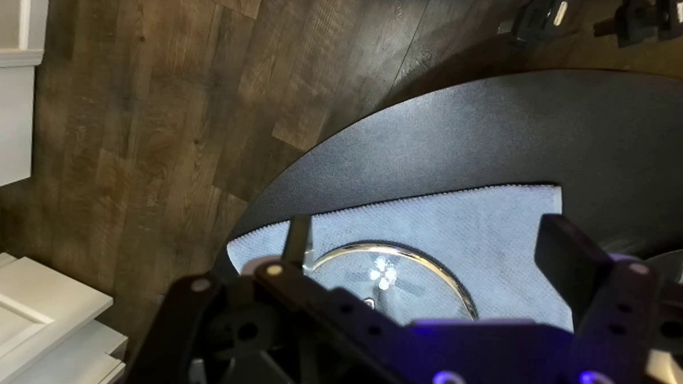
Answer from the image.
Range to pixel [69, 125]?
Estimated at 1.562 meters.
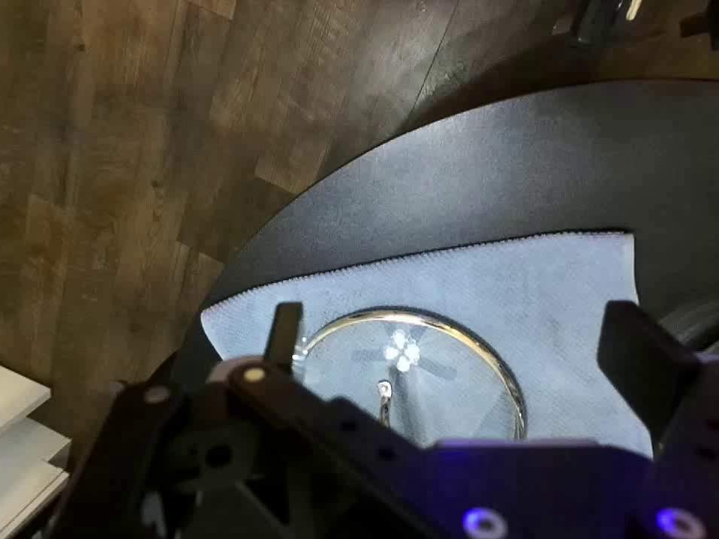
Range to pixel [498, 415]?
Estimated at 0.557 meters.
